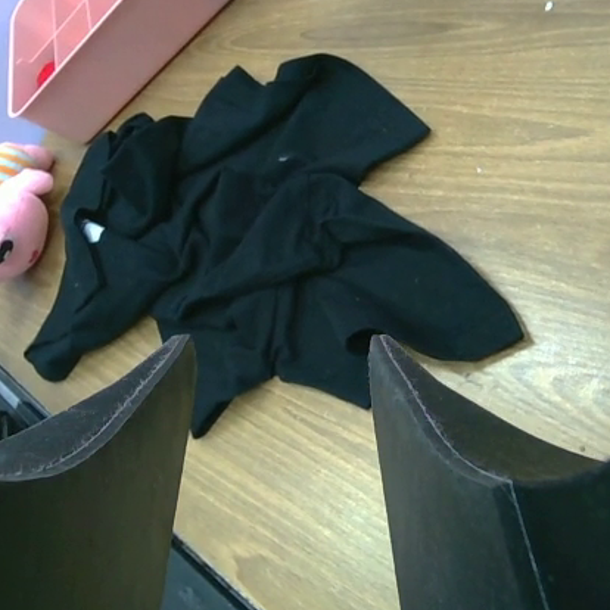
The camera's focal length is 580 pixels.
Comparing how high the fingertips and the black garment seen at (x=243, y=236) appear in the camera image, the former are lower.
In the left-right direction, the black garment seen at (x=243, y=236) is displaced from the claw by 3.6 cm to the left.
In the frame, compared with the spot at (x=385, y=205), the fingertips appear lower.
